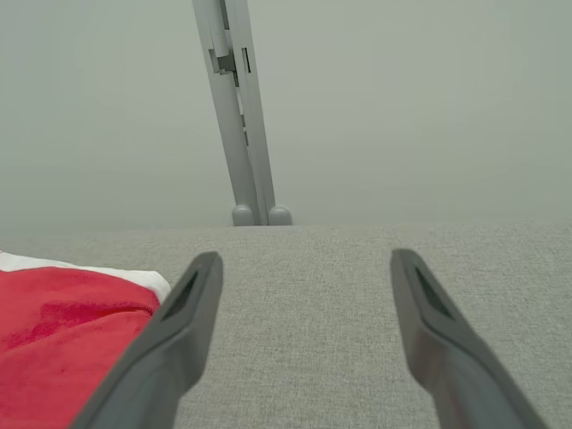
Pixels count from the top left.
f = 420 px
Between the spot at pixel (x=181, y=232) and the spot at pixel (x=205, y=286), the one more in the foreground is the spot at pixel (x=205, y=286).
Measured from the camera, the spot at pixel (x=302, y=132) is 66.8 centimetres away.
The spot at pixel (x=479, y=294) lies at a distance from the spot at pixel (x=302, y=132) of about 43.1 centimetres.
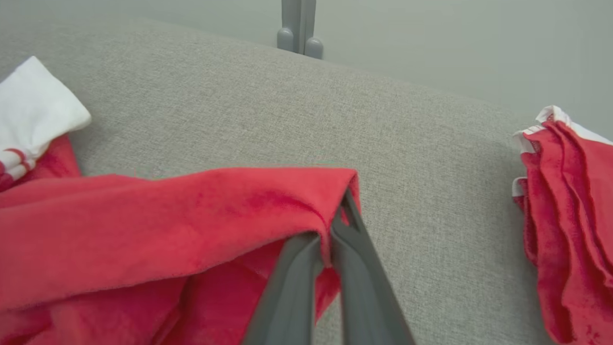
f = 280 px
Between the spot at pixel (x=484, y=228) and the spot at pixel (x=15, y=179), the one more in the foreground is the spot at pixel (x=15, y=179).
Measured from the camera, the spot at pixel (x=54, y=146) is 18.7 centimetres away.
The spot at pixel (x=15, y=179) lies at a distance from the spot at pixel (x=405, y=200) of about 25.2 centimetres.
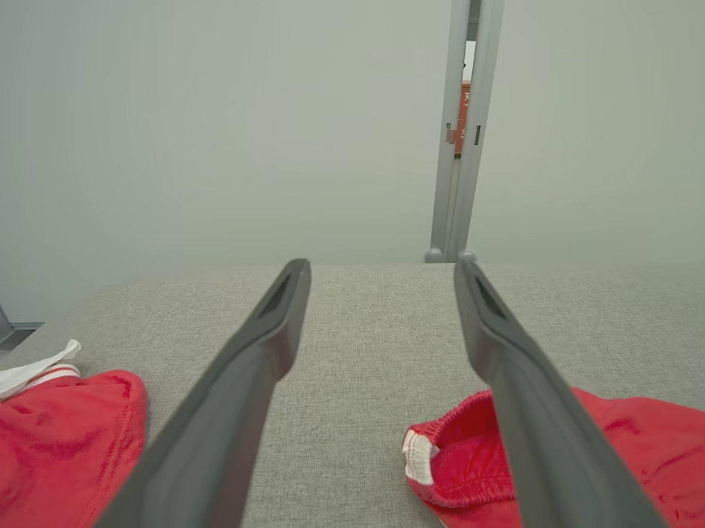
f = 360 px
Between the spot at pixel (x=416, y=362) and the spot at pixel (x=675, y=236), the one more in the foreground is the spot at pixel (x=416, y=362).
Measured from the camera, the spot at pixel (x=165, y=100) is 63.6 centimetres away.
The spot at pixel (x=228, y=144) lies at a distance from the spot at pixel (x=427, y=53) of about 39.3 centimetres.
